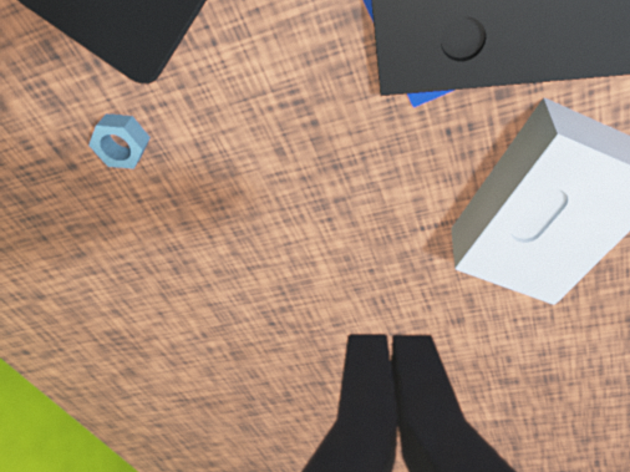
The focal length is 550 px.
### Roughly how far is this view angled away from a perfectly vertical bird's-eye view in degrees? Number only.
41

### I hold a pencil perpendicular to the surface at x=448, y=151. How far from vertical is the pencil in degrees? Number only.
0

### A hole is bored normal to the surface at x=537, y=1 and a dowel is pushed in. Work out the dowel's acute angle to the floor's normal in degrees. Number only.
0

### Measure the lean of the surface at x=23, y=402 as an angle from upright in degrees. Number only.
0

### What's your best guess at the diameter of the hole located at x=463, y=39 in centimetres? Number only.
2

